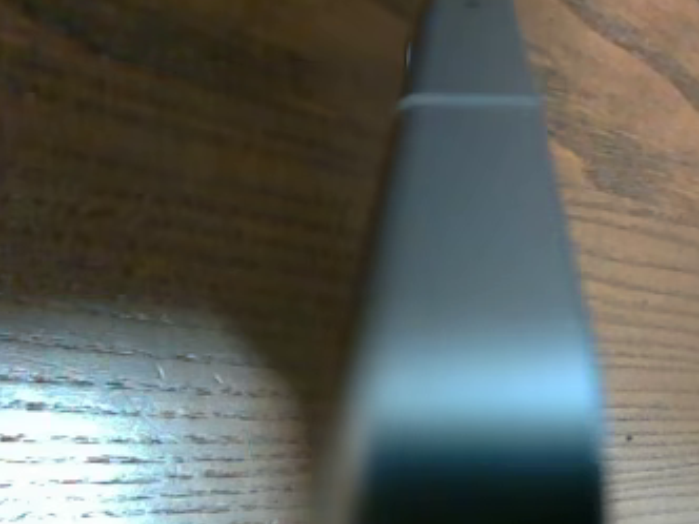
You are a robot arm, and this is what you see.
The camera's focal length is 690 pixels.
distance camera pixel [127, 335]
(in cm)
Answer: 9.7 cm
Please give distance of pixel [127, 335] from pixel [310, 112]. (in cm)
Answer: 3.9 cm
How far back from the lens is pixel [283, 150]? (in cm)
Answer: 9.7 cm
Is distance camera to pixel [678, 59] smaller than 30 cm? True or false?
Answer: true
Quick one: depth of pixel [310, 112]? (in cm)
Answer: 9.7 cm
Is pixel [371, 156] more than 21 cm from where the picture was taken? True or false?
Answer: false
